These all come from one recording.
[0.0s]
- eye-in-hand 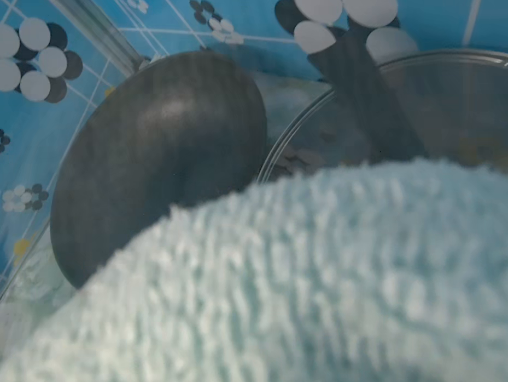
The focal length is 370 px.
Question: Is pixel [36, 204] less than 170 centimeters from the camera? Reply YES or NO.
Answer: YES

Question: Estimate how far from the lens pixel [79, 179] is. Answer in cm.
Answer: 52.3

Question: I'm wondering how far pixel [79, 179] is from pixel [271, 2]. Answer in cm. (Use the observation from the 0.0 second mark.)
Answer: 34.6

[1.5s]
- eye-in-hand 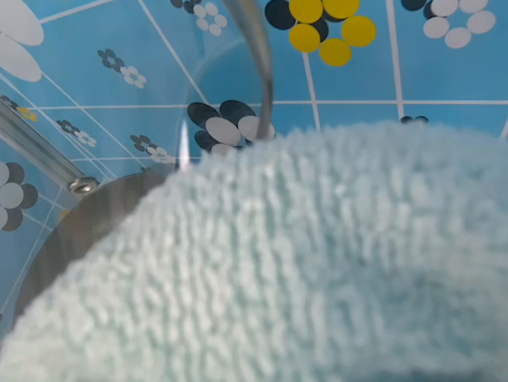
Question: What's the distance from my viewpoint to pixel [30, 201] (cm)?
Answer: 75.5

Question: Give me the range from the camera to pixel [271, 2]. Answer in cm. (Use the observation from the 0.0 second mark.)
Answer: 40.6

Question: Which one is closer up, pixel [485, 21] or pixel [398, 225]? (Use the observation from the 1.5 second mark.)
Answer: pixel [398, 225]

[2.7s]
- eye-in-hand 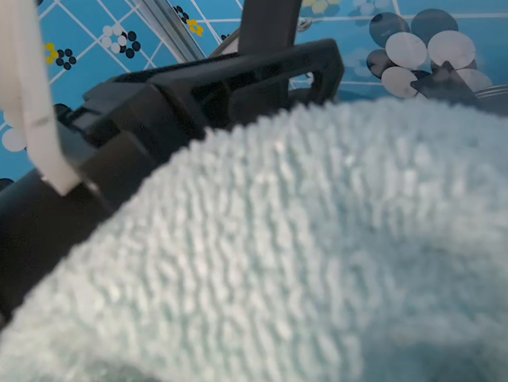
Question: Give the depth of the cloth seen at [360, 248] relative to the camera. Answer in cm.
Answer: 5.2

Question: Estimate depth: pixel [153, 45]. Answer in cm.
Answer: 71.7

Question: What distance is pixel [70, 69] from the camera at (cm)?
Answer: 61.8

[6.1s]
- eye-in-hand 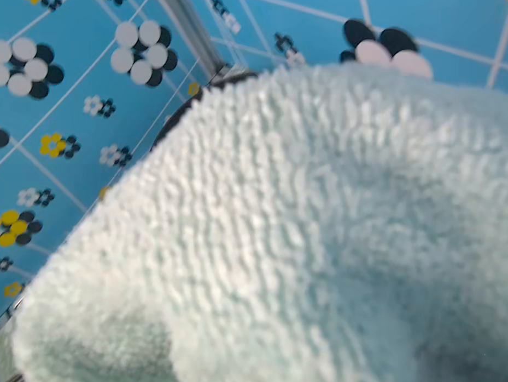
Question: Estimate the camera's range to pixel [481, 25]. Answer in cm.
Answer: 34.5

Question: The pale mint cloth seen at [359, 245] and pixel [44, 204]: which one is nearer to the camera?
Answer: pale mint cloth seen at [359, 245]

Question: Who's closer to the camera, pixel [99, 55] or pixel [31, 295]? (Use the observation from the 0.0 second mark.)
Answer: pixel [31, 295]

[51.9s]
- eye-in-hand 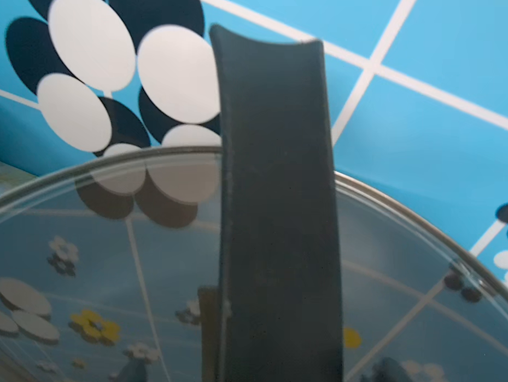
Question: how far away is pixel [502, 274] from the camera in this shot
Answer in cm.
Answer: 23.6

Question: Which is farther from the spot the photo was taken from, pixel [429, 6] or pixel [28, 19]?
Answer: pixel [28, 19]

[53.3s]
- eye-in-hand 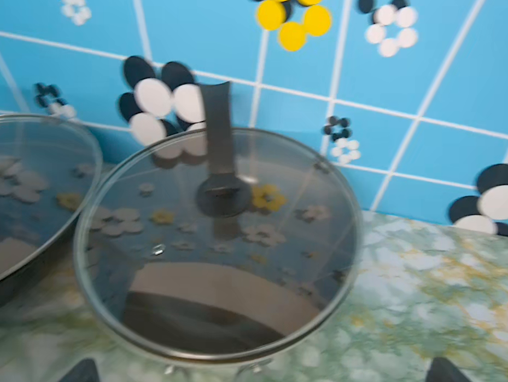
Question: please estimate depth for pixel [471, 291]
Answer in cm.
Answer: 47.8

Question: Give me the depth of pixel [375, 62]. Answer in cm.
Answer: 42.4

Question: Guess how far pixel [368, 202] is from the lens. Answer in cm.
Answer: 54.6

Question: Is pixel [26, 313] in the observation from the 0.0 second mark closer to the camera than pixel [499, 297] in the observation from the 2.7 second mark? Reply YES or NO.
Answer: NO

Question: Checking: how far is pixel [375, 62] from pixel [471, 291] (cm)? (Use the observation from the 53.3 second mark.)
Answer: 29.7

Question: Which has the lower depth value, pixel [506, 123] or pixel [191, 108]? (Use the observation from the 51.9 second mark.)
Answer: pixel [506, 123]

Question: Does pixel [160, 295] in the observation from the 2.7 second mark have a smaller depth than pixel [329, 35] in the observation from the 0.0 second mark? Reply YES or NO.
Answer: YES

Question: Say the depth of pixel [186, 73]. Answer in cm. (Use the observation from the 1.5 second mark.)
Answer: 47.1

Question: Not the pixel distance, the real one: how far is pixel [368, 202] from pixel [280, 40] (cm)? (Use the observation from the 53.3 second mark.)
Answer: 25.6

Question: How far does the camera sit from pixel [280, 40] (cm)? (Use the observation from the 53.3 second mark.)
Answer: 42.9

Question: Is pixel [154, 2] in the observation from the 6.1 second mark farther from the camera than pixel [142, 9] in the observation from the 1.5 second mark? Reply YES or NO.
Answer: YES

